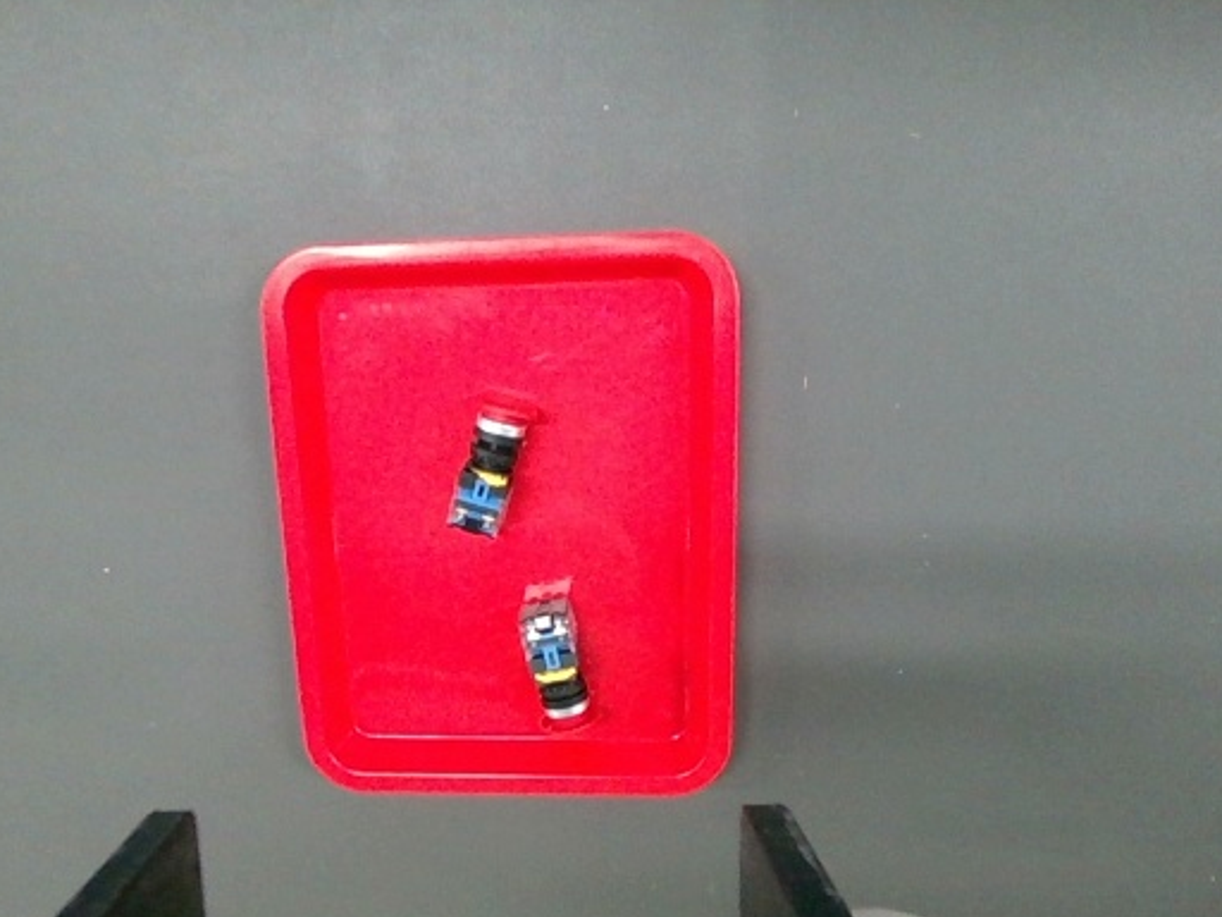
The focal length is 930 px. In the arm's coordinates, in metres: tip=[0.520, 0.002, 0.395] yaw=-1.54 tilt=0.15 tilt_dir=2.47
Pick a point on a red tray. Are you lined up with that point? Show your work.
Red tray: at (602, 335)
Going straight down, the gripper lands at: (580, 487)
Offset right in the image: about 0.014 m
Offset up in the image: about 0.089 m
Image right, in the arm's axes = (cos(yaw), sin(yaw)) = (cos(-1.54), sin(-1.54)) = (0.031, -1.000)
Image up, in the arm's axes = (-sin(yaw), cos(yaw)) = (1.000, 0.031)
Move = offset right * image right + offset up * image up = 0.014 * (0.031, -1.000) + 0.089 * (1.000, 0.031) = (0.089, -0.011) m
New position = tip + move = (0.520, 0.002) + (0.089, -0.011) = (0.609, -0.009) m
Length of the move = sqrt(0.089^2 + (-0.011)^2) = 0.090 m
Lined up (within 0.02 m)? 0.090 >= 0.02, so no
